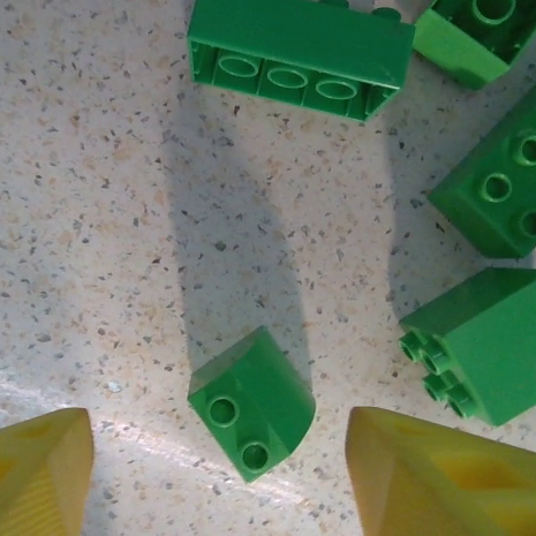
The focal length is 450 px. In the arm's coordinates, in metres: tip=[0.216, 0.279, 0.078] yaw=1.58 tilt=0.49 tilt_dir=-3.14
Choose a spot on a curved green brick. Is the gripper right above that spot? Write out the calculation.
Curved green brick: pixel (250, 398)
Going straight down, the gripper lands at: (218, 404)
Gap right in the image ~ 0.008 m
Gap up in the image ~ 0.002 m
Image right, in the arm's axes = (cos(yaw), sin(yaw)) = (cos(1.58), sin(1.58)) = (-0.009, 1.000)
Image up, in the arm's axes = (-sin(yaw), cos(yaw)) = (-1.000, -0.009)
Move = gap right * image right + gap up * image up = 0.008 * (-0.009, 1.000) + 0.002 * (-1.000, -0.009) = (-0.002, 0.008) m
Goal = tip + move = (0.216, 0.279) + (-0.002, 0.008) = (0.214, 0.287) m
Length of the move = sqrt((-0.002)**2 + 0.008**2) = 0.008 m
Lined up (within 0.02 m)? 0.008 < 0.02, so yes
